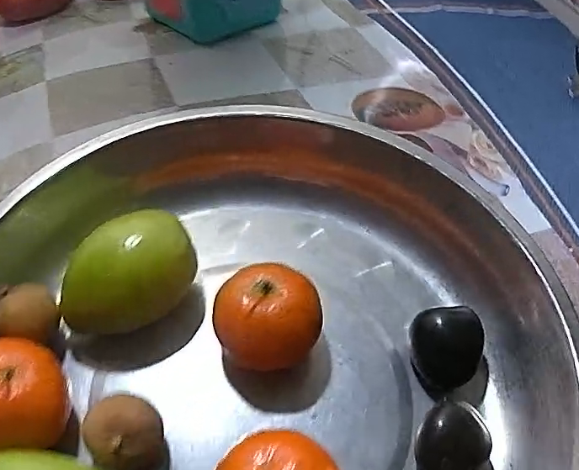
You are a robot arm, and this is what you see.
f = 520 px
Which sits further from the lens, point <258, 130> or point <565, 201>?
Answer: point <565, 201>
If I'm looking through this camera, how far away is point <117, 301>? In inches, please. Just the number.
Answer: 6.5
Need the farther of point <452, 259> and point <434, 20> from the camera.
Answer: point <434, 20>
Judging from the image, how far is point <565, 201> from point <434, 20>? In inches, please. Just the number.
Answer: 7.2
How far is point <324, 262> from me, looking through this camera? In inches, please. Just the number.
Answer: 8.3
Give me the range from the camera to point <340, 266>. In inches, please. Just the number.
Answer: 8.2
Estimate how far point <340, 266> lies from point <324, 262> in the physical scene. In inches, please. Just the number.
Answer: 0.3
